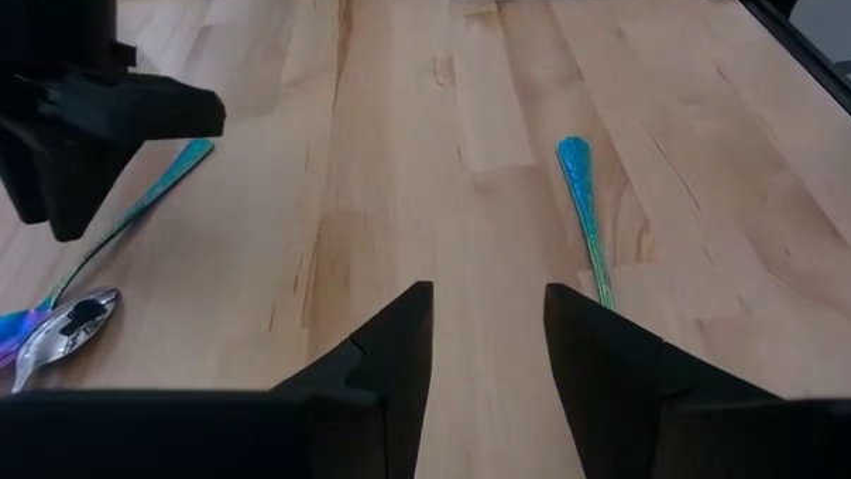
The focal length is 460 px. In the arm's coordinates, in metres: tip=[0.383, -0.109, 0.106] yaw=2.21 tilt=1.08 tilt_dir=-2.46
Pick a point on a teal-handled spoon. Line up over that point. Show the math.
Teal-handled spoon: at (575, 158)
Where the gripper would land: (500, 448)
Error right in the image ≈ 0.056 m
Error up in the image ≈ 0.161 m
Image right, in the arm's axes = (cos(yaw), sin(yaw)) = (cos(2.21), sin(2.21)) = (-0.597, 0.803)
Image up, in the arm's axes = (-sin(yaw), cos(yaw)) = (-0.803, -0.597)
Move = error right * image right + error up * image up = 0.056 * (-0.597, 0.803) + 0.161 * (-0.803, -0.597) = (-0.163, -0.051) m
Goal = tip + move = (0.383, -0.109) + (-0.163, -0.051) = (0.220, -0.160) m
Distance to move = sqrt((-0.163)^2 + (-0.051)^2) = 0.171 m
Lined up before moving (within 0.02 m)? 0.171 >= 0.02, so no
